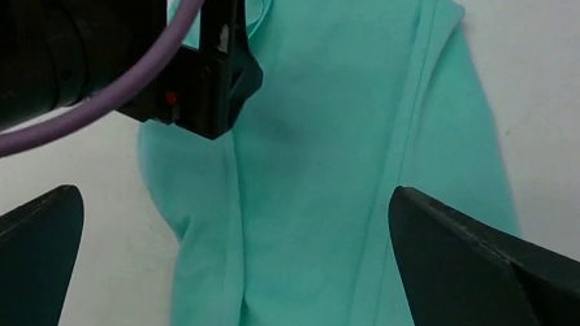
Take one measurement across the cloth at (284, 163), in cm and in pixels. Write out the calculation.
True span ≈ 28.0 cm
Opposite edges: (141, 163), (503, 163)
Span in the image = 503 − 141 = 362 px
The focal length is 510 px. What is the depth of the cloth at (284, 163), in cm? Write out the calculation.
Distance = focal length × true span ÷ span in the image = 510 × 28.0 ÷ 362 = 39.4 cm
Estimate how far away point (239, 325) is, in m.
0.365
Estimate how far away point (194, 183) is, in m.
0.413
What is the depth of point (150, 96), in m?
0.287
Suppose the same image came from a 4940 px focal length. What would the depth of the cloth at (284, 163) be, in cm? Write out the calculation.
Distance = focal length × true span ÷ span in the image = 4940 × 28.0 ÷ 362 = 382.1 cm
